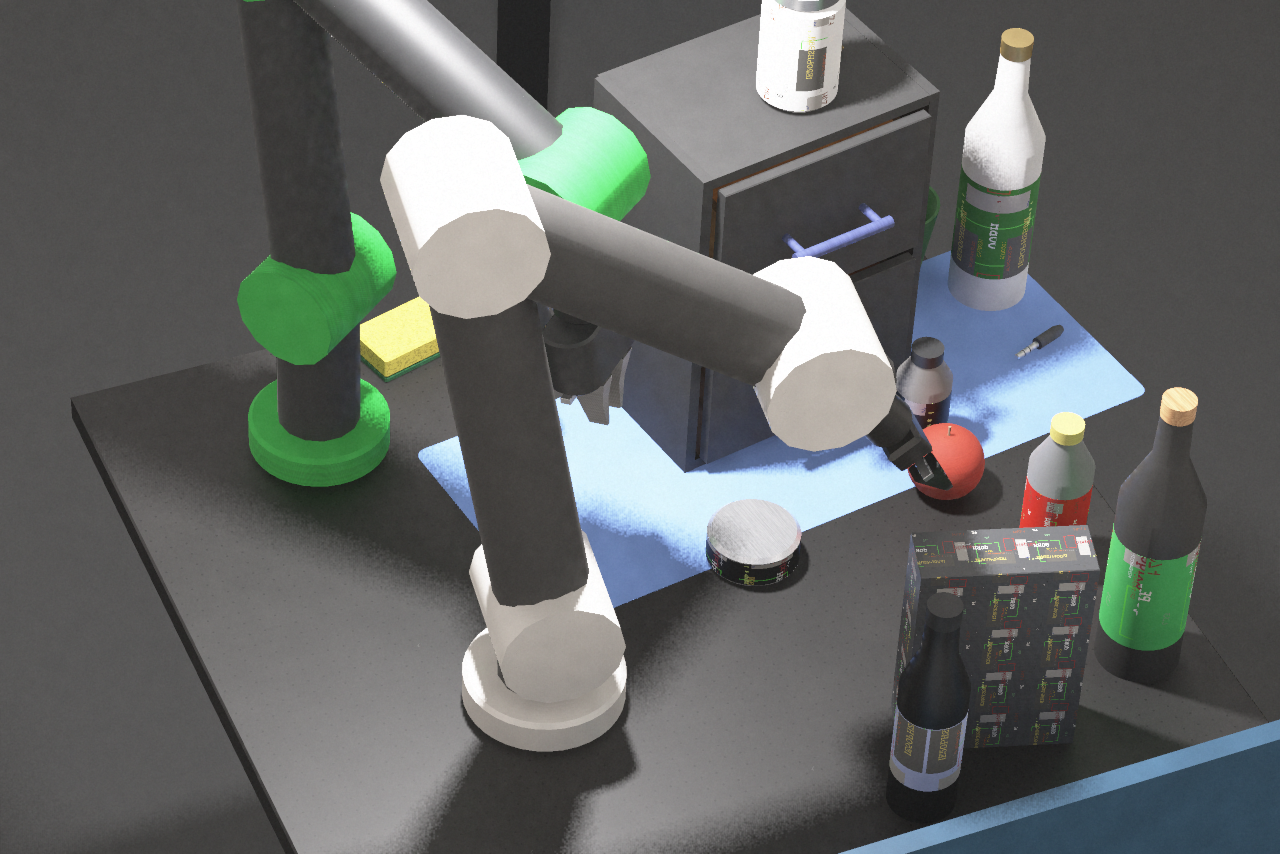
Seen from the camera, the sponge seen at (399, 340) lies at a depth of 3.92 m.
The box seen at (1009, 624) is at a depth of 3.50 m.
The distance between the lens and the bottle seen at (1153, 552) is 3.56 m.
The spot at (830, 95) sits 3.69 m from the camera.
The distance between the camera and the spot at (695, 545) comes out to 3.77 m.
The estimated depth of the spot at (1053, 629) from the camera is 3.51 m.
